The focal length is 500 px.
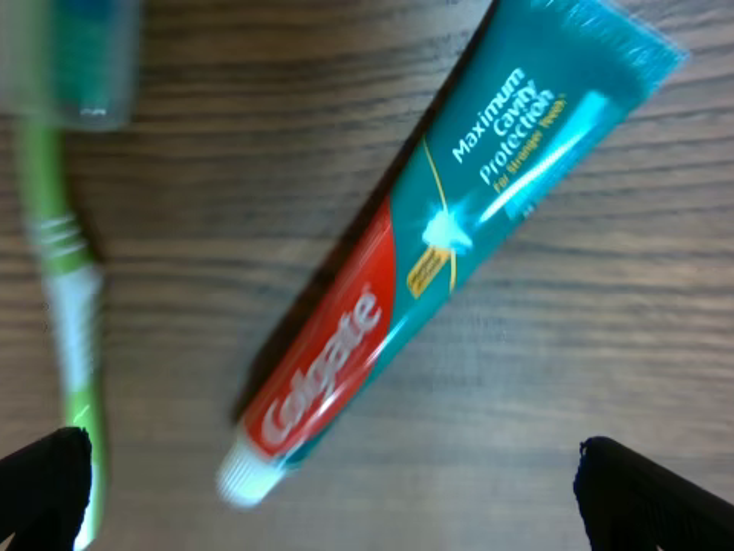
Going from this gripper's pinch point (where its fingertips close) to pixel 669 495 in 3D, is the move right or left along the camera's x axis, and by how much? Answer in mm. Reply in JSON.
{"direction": "right", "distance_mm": 50}

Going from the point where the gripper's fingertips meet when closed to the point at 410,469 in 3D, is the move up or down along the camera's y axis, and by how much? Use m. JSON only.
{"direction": "down", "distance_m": 0.029}

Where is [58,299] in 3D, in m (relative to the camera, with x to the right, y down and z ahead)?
(-0.083, 0.006, 0.129)

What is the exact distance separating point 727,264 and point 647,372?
0.117 feet

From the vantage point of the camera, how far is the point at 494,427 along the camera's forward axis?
0.154 metres

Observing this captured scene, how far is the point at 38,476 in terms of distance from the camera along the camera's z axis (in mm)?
76

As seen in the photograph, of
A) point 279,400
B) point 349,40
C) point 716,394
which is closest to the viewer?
point 349,40

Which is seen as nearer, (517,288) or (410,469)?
(517,288)

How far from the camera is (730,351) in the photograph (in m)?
0.140

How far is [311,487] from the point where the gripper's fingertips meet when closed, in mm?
84

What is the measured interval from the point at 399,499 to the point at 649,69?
14.4 cm

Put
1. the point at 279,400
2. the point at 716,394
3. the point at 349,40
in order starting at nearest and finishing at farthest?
the point at 349,40
the point at 279,400
the point at 716,394

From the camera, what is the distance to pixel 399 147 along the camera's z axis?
0.374 ft

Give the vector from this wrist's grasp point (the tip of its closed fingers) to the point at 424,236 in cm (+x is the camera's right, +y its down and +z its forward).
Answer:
(1.9, -4.2, 1.2)

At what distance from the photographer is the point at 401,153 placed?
0.115 metres

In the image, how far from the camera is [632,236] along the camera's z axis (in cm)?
12.4

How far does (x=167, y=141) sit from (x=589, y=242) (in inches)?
4.10

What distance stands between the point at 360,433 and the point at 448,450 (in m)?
0.029

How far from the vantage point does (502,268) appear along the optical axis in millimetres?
128

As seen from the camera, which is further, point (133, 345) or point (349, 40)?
point (133, 345)

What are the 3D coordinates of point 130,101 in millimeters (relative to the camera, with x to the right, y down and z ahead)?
(-53, -39, 109)

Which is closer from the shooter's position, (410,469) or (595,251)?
(595,251)

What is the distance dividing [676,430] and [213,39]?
0.546 feet

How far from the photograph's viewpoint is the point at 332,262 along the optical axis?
128 mm

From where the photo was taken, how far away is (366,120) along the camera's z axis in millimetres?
111

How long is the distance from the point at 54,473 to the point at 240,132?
3.05 inches

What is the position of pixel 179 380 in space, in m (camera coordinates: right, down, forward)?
(-0.057, 0.032, 0.147)
